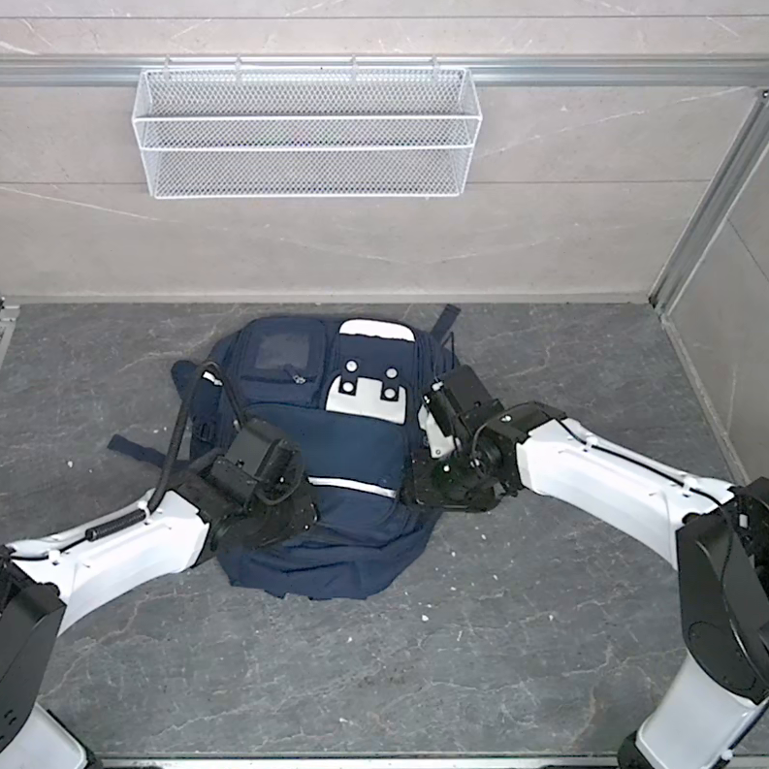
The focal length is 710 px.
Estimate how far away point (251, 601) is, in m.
0.896
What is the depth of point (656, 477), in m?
0.550
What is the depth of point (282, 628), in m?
0.875
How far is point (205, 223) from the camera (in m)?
1.148
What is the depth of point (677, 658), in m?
0.855
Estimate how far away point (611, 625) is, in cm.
88.1
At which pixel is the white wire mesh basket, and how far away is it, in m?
(383, 141), 0.897 m
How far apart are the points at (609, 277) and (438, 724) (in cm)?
80.6
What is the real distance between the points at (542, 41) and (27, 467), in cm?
92.0
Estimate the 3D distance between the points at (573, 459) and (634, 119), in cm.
64.1
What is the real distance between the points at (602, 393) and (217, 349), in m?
0.611
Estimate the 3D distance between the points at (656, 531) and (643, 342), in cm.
74.3
